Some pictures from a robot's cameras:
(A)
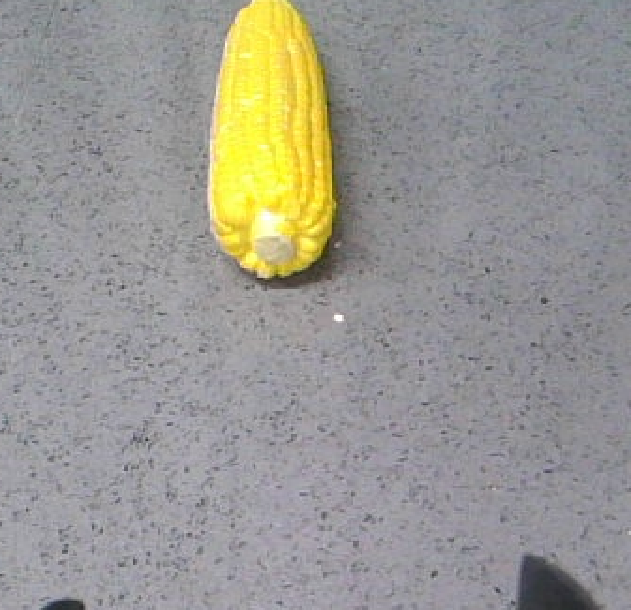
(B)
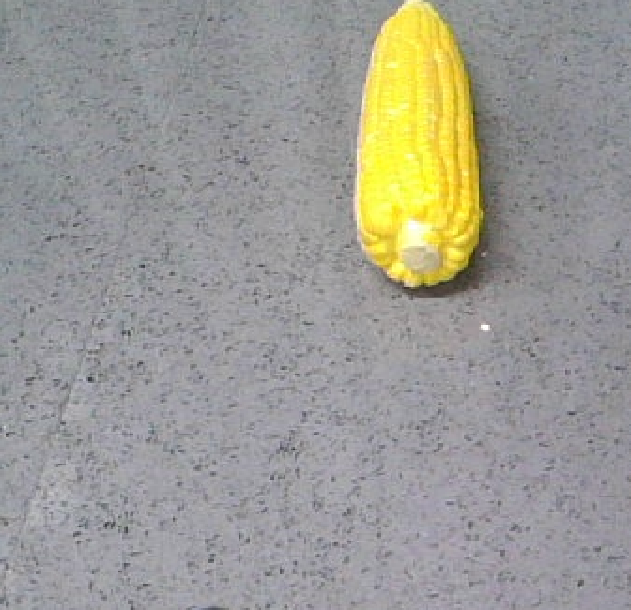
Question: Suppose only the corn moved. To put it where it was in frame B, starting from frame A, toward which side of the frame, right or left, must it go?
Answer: Right

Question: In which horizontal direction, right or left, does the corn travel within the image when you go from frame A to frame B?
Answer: Right

